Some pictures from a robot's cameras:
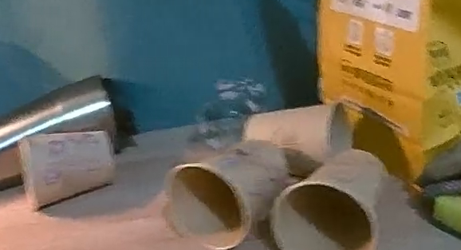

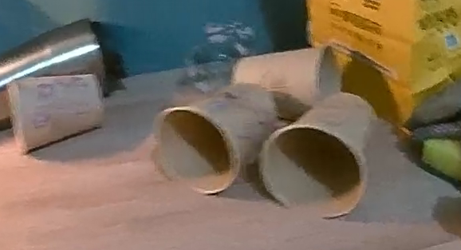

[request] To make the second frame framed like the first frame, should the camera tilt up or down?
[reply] up
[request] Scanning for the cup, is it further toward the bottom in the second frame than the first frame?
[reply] no
